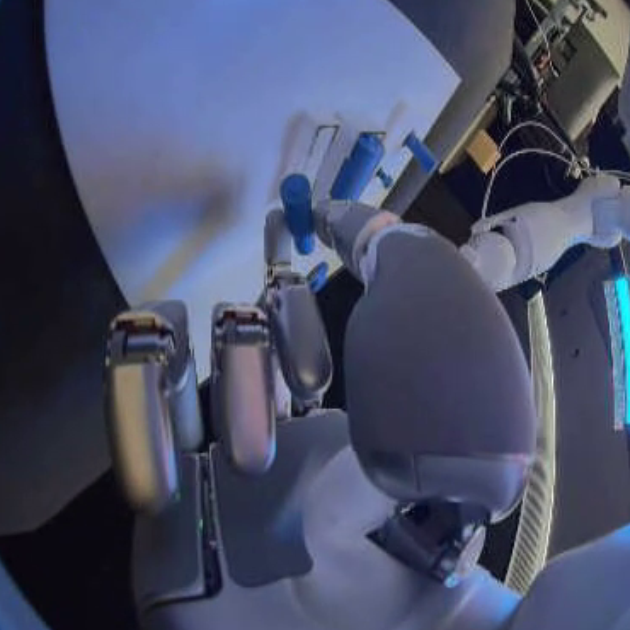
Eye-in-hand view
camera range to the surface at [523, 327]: 186.3 cm
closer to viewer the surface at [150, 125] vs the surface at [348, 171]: The surface at [150, 125]
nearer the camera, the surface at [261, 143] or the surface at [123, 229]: The surface at [123, 229]
